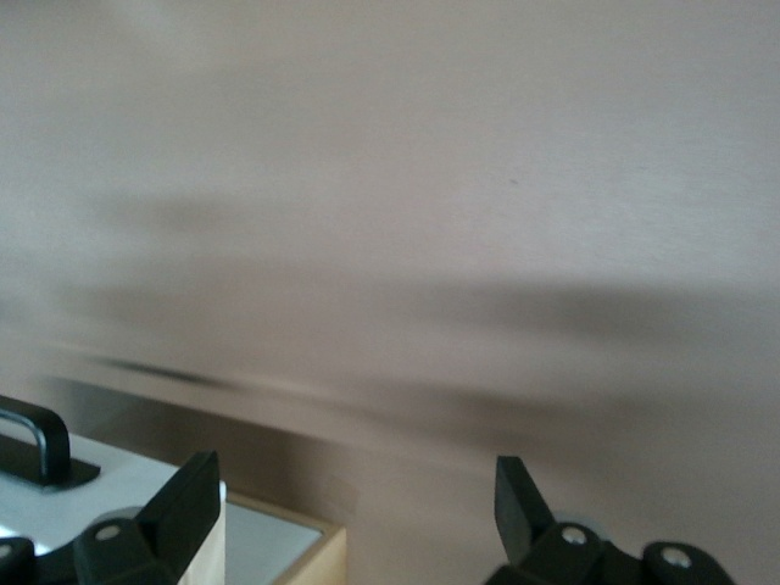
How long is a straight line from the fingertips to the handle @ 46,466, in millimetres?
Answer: 201
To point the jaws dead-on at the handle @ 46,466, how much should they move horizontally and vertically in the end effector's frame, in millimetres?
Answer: left by 176 and down by 43
